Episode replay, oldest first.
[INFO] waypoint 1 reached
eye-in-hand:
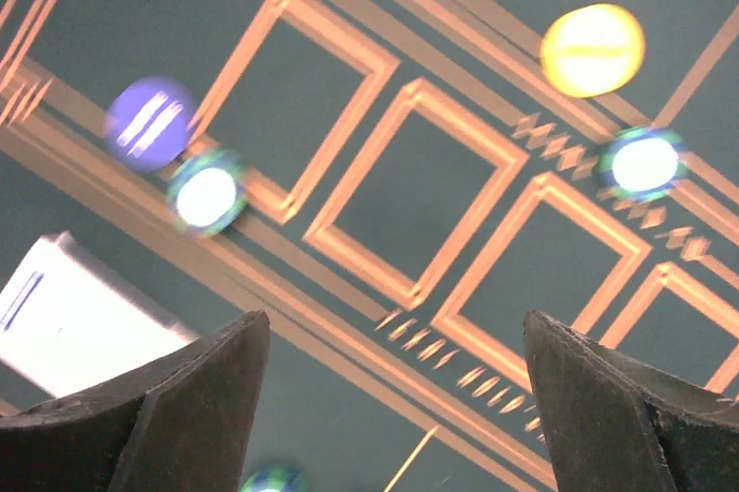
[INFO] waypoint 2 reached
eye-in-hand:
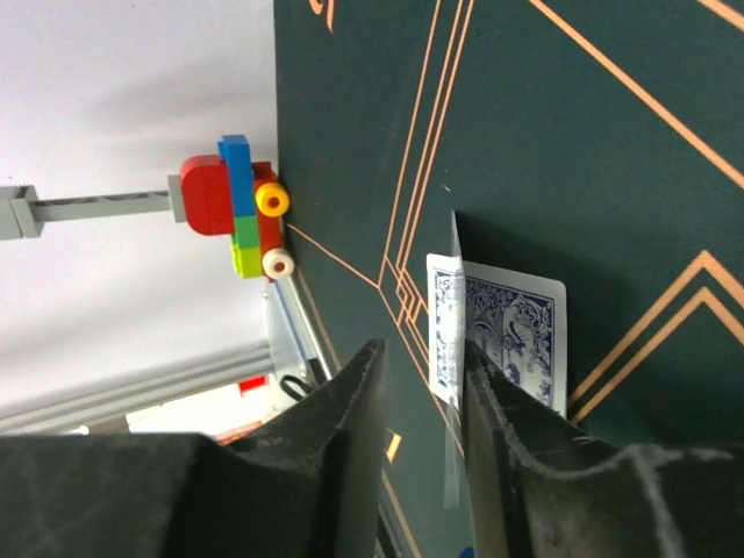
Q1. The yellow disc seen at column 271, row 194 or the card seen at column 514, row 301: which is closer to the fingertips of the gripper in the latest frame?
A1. The card

